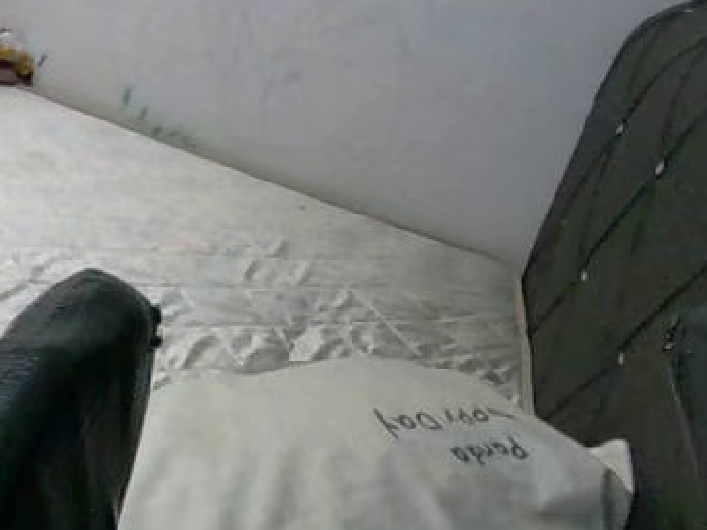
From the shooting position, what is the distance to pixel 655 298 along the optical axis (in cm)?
75.6

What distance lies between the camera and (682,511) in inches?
21.98

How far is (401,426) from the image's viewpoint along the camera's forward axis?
0.59 metres

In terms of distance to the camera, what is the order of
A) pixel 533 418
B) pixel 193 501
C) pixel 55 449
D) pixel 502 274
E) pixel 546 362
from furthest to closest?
pixel 502 274
pixel 546 362
pixel 533 418
pixel 193 501
pixel 55 449

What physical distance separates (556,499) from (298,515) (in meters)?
0.23

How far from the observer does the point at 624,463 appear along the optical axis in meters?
0.67

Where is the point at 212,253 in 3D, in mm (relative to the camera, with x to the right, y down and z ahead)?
(-209, -16, 1180)

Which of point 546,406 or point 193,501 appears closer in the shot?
point 193,501

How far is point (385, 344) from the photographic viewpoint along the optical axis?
1.08 meters

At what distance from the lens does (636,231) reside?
0.89 metres

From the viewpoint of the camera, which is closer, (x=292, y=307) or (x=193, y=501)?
(x=193, y=501)

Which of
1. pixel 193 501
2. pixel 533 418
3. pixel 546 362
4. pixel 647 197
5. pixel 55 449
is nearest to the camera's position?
pixel 55 449

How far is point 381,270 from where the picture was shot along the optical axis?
130.6 centimetres

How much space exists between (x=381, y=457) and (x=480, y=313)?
0.74 m

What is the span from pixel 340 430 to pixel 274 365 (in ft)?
1.31

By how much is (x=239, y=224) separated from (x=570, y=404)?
641mm

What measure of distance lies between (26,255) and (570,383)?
68.7 centimetres

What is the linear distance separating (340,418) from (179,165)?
0.98m

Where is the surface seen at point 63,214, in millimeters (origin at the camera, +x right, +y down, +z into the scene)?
(-416, -71, 1139)

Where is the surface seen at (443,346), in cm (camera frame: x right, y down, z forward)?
(12.9, 11.7, 113.0)

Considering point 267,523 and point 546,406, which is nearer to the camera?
point 267,523

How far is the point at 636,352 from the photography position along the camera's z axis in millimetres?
757

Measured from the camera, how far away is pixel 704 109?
823mm
